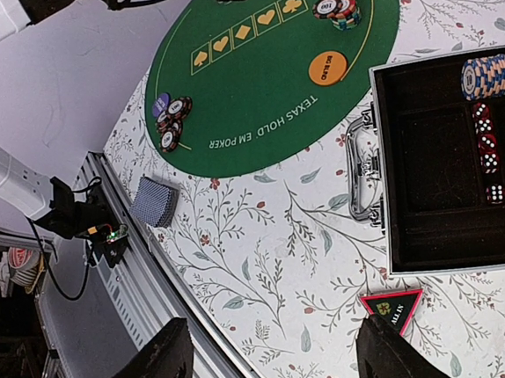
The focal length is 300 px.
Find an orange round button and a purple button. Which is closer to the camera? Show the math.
Orange round button: pixel (328, 68), depth: about 34.1 cm
Purple button: pixel (162, 101), depth: about 50.1 cm
Compare the depths: 34.1 < 50.1
Closer to the camera: orange round button
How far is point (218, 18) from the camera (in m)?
0.49
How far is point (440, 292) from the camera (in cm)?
23.0
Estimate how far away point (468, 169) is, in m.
0.23
